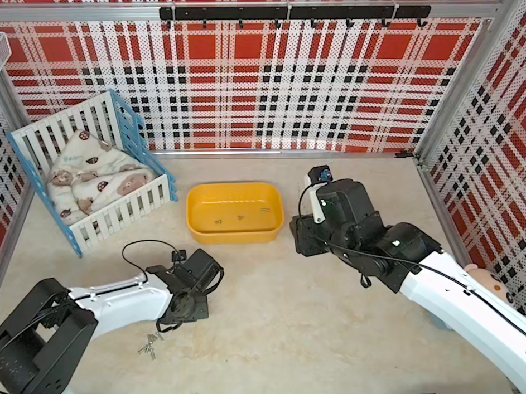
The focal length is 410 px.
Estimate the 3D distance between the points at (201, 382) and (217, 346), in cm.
8.0
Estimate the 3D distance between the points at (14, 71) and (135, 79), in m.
0.310
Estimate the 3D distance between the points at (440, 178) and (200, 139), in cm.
72.2
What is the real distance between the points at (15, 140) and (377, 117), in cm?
99.2
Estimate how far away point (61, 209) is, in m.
1.042
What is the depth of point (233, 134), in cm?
126.7
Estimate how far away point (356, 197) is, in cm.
56.7
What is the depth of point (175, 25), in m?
0.969
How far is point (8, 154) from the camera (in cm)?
113.0
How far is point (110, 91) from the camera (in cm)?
111.2
